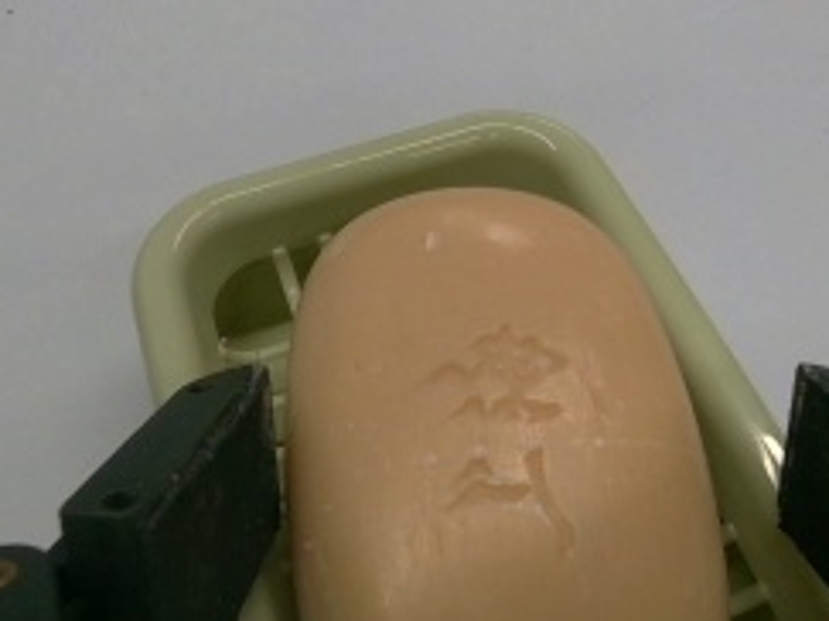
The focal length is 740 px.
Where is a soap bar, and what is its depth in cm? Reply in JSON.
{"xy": [506, 537], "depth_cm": 7.6}
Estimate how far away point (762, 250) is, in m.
0.163
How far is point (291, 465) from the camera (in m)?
0.088
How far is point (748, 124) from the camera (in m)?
0.180
